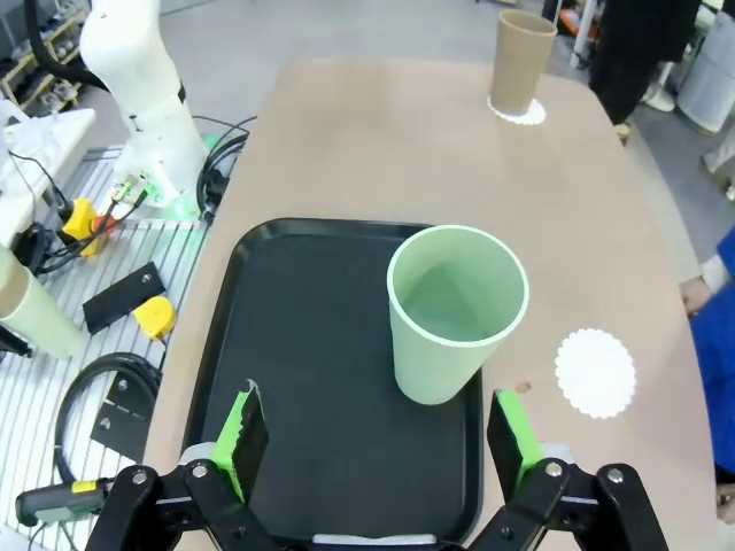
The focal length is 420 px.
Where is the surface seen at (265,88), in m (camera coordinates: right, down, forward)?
(-0.590, -1.134, 2.123)

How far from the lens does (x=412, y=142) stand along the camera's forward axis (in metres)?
0.55

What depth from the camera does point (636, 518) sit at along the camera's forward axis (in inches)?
2.68

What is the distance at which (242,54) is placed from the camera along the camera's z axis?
2.38m

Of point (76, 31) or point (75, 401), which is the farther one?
point (76, 31)

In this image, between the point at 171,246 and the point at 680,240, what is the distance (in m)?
2.00

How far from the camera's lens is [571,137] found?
22.52 inches

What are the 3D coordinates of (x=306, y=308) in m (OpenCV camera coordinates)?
(-0.065, 0.019, 0.418)

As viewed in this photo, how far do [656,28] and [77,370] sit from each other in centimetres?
226.0

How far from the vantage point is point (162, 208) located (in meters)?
0.67

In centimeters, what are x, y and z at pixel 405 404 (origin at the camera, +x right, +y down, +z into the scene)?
(3.2, 10.3, 36.5)

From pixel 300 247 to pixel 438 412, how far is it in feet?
0.76

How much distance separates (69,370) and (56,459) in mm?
147

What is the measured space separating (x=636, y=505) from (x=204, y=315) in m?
0.41

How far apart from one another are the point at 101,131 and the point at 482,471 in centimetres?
268.0

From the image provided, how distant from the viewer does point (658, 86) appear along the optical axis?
6.754ft

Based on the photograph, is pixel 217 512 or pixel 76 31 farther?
pixel 76 31

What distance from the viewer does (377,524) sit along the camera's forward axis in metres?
0.31

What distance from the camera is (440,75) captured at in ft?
2.15

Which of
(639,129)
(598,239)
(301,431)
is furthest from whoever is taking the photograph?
(639,129)

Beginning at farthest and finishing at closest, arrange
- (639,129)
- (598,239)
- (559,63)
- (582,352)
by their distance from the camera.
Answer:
(559,63) > (639,129) > (598,239) > (582,352)

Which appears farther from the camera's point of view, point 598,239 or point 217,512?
point 598,239

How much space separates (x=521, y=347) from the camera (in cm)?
39.4
